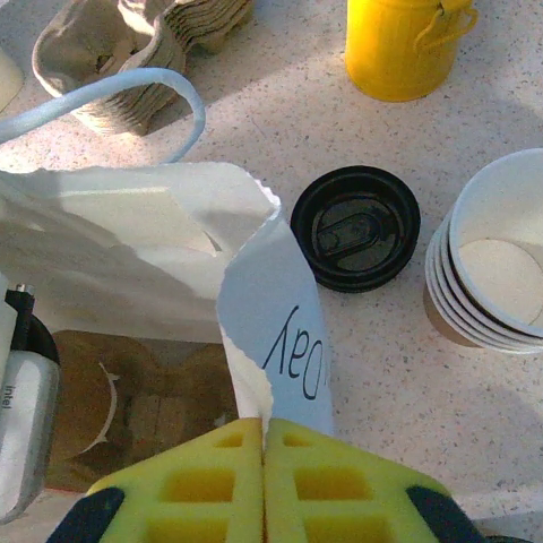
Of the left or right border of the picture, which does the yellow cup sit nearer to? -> right
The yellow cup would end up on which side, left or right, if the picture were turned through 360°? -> right
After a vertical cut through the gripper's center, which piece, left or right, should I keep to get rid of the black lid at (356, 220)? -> left
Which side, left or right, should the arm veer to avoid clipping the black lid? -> left
